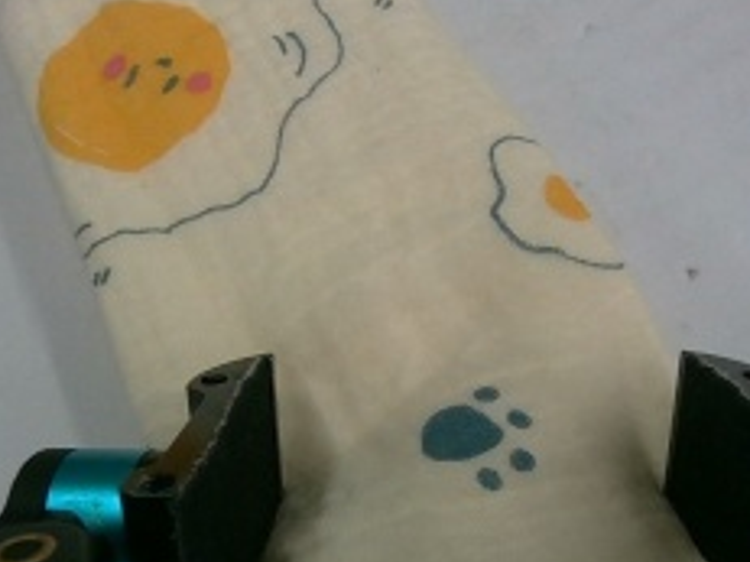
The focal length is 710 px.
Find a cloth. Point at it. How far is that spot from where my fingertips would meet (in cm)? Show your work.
Where the fingertips would meet: at (457, 420), depth ≈ 11.2 cm
Cloth: at (332, 222), depth ≈ 10.8 cm
Ahead = object depth − fingertip depth = 10.8 − 11.2 = -0.4 cm
Right of the fingertips ≈ -1.9 cm
Down from the fingertips ≈ -3.1 cm
Straight-line distance = √(ahead² + right² + down²) = √((-0.4)² + (-1.9)² + (-3.1)²) = 3.7 cm
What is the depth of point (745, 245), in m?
0.124
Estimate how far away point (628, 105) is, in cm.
13.9
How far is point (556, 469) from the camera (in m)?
0.091
